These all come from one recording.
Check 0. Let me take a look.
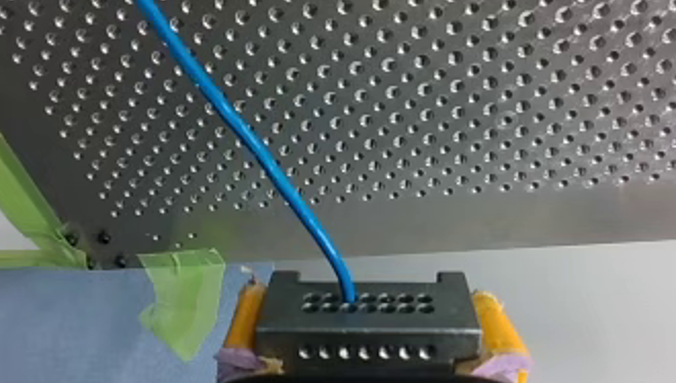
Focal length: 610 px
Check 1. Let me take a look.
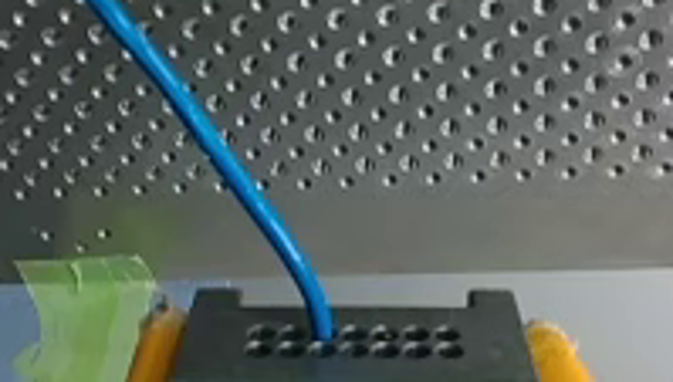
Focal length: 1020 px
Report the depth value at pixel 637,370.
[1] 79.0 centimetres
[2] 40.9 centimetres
[1]
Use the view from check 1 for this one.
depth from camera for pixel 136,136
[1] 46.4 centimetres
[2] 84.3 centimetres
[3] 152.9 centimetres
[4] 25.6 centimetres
[1]
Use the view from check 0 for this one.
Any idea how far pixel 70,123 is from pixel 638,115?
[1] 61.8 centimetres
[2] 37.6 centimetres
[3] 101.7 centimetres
[2]
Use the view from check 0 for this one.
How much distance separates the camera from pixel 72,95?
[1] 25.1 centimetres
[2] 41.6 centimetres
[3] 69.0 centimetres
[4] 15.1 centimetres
[2]
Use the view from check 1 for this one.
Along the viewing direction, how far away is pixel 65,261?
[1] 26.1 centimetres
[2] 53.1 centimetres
[2]
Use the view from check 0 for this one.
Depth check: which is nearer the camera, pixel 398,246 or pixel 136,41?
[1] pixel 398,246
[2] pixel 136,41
[2]
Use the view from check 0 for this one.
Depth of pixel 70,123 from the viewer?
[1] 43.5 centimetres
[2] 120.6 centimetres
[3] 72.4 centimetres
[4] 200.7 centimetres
[1]
